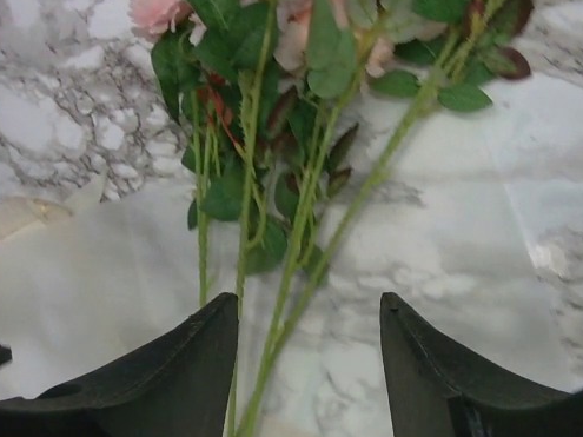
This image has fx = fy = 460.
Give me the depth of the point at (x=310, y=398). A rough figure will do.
~13 inches
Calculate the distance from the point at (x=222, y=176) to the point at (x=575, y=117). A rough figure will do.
~9 inches
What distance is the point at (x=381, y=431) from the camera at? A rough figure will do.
~12 inches
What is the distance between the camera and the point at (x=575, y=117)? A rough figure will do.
~11 inches
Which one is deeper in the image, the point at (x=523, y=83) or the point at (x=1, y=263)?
the point at (x=1, y=263)
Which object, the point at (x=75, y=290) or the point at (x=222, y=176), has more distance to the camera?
the point at (x=75, y=290)
